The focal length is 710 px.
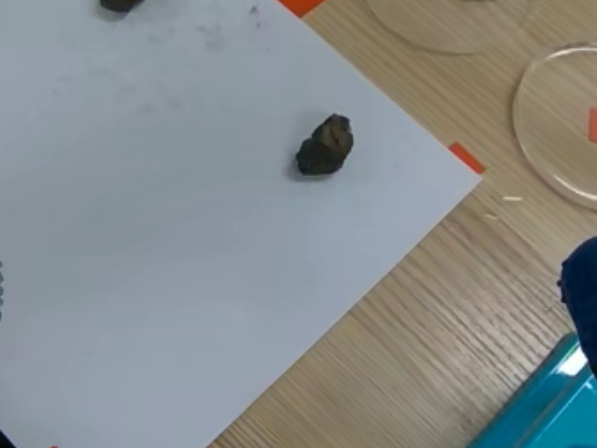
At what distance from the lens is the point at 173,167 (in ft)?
1.01

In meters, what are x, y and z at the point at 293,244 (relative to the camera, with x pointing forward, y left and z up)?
(0.295, 0.002, -0.009)

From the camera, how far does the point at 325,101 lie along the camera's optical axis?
1.067 feet

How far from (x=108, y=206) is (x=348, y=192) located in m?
0.10

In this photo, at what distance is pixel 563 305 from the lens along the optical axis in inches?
11.45

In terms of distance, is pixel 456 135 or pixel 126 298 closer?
pixel 126 298

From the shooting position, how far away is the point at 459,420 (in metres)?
0.27

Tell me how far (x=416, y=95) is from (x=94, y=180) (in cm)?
15.0

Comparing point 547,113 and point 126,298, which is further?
point 547,113

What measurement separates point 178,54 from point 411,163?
11.9cm

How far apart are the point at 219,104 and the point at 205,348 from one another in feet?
0.37

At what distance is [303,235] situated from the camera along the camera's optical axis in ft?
0.97

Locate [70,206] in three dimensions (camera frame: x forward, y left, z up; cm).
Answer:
(29.6, 9.3, 0.7)

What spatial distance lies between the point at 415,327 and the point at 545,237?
0.07 metres

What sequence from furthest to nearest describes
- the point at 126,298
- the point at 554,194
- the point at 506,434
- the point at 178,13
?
the point at 178,13, the point at 554,194, the point at 126,298, the point at 506,434

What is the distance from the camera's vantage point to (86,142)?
1.014ft

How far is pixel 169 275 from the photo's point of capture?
28.7 cm

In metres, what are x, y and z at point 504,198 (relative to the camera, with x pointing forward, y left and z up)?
(0.310, -0.092, 0.012)

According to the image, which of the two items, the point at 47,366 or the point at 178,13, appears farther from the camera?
the point at 178,13

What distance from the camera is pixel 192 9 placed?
341 millimetres

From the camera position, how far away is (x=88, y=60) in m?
0.33

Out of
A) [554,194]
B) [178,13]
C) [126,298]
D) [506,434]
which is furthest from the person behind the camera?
[178,13]
